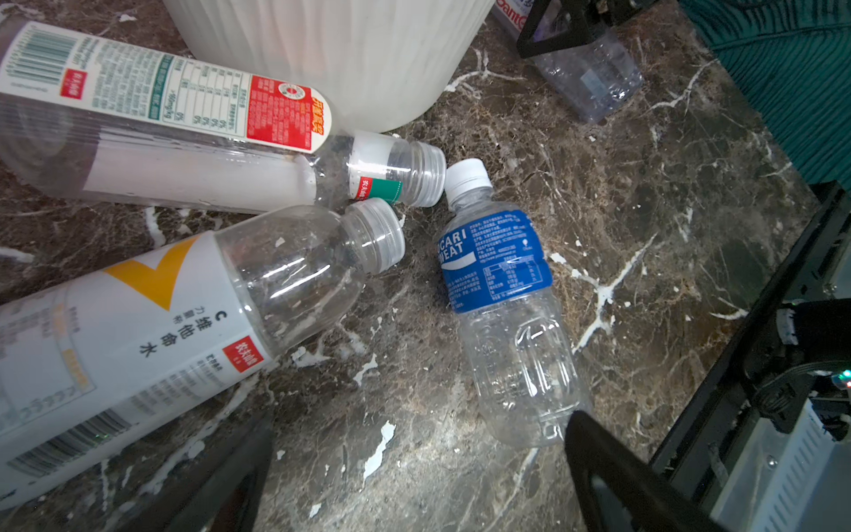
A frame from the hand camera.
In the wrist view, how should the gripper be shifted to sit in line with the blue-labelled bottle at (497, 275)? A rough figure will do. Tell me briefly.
5 cm right and 0 cm up, roughly.
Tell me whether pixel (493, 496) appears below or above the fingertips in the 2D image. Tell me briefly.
Pixel (493, 496) appears below the fingertips in the 2D image.
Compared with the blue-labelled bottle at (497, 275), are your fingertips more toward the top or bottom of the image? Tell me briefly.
The fingertips are nearer the bottom of the image than the blue-labelled bottle at (497, 275).
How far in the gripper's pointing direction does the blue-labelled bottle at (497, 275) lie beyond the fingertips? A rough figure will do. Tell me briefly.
Close to 8 cm.
